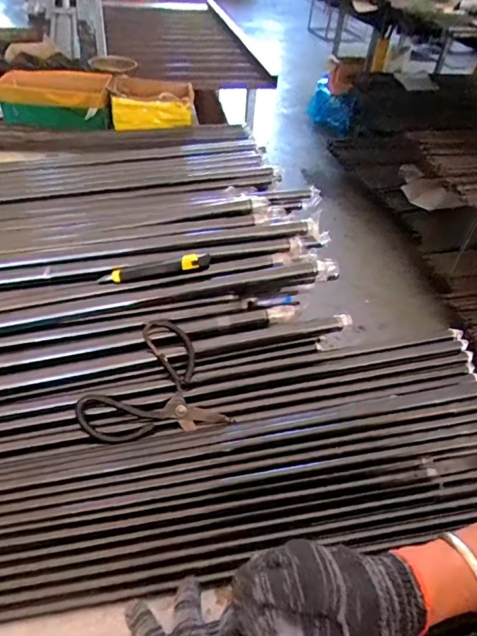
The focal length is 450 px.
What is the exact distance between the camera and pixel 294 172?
281.8 centimetres

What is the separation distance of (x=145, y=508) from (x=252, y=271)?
1.159 ft

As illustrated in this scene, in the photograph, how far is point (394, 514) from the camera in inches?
19.17

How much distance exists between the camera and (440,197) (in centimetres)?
215.8

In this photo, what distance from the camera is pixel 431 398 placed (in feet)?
1.893

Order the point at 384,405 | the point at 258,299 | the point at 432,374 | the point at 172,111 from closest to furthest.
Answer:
the point at 384,405 → the point at 432,374 → the point at 258,299 → the point at 172,111

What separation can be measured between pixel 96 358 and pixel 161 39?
213.5cm

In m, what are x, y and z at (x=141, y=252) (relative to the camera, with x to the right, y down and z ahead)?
(-0.142, -0.095, 0.657)

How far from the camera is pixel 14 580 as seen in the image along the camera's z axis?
427 millimetres

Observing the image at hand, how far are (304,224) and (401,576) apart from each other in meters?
0.528

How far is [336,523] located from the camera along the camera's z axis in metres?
0.476

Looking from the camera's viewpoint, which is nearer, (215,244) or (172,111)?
(215,244)

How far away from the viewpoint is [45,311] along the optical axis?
0.602 meters

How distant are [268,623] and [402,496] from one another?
270 millimetres

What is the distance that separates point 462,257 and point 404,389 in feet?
6.445

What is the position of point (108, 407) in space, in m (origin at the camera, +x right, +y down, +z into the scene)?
(-0.157, 0.109, 0.540)

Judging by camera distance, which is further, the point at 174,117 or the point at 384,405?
the point at 174,117

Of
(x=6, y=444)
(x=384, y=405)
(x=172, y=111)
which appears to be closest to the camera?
(x=6, y=444)

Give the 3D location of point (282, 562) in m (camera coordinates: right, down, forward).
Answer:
(0.031, 0.173, 0.311)

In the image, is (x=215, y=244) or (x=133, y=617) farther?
(x=215, y=244)

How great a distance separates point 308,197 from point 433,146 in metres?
1.910

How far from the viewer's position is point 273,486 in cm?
49.8

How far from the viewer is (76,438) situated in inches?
20.31
